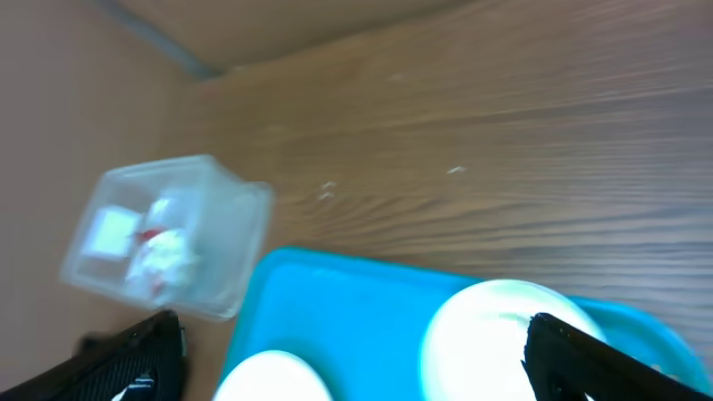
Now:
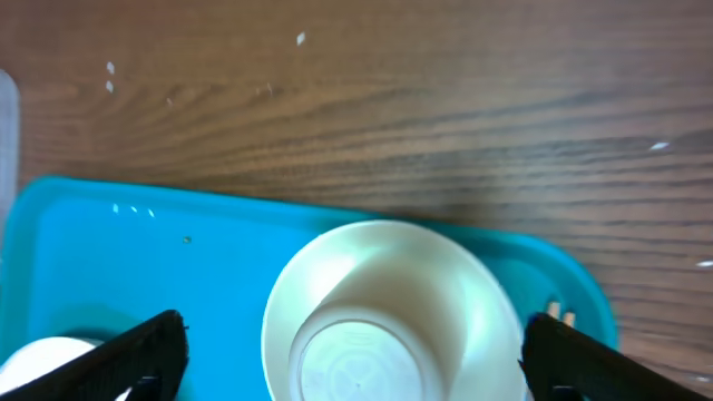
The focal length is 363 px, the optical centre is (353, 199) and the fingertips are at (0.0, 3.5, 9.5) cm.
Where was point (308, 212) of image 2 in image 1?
[455, 280]
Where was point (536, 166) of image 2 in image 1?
[631, 259]
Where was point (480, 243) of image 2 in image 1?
[585, 310]
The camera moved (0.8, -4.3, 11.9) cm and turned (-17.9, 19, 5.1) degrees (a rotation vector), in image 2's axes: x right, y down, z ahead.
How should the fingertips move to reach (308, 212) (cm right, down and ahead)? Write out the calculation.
Same point in image 1: (455, 280)
Lens distortion: small
Corrected for the turn = (455, 280) rotated by (17.9, -19, -5.1) degrees = (332, 160)
Shift in y = 160 - 212 = -52 px
Pixels from centre = 160 - 199 = -39 px
Depth = (focal length * move down - pixels from centre * move ahead) / shift = (363 * (-4.3) - (-39) * 11.9) / (-52) = (-1560.9 - (-464.1)) / (-52) = -1096.8 / (-52) = 21.1 cm
Right of the camera = (x - centre x) * depth / focal length = (308 - 353) * 21.1 / 363 = -2.6 cm
Down from the camera = (y - centre y) * depth / focal length = (212 - 199) * 21.1 / 363 = 0.8 cm
From the fingertips = (right, down, depth) - fingertips = (-2.6, 0.8, 21.1) - (0.0, 3.5, 9.5) = (-2.6, -2.7, 11.6) cm
Between the fingers? no
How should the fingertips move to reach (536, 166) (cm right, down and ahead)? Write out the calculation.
Same point in image 1: (631, 259)
Lens distortion: small
Corrected for the turn = (631, 259) rotated by (17.9, -19, -5.1) degrees = (474, 127)
Shift in x = 474 - 536 = -62 px
Pixels from centre = 474 - 353 = 121 px
Depth = (focal length * move right - pixels from centre * move ahead) / shift = (363 * 0.8 - 121 * 11.9) / (-62) = (290.4 - 1439.9) / (-62) = -1149.5 / (-62) = 18.5 cm
Right of the camera = (x - centre x) * depth / focal length = (536 - 353) * 18.5 / 363 = 9.3 cm
Down from the camera = (y - centre y) * depth / focal length = (166 - 199) * 18.5 / 363 = -1.7 cm
From the fingertips = (right, down, depth) - fingertips = (9.3, -1.7, 18.5) - (0.0, 3.5, 9.5) = (9.3, -5.2, 9.0) cm
Between the fingers? no
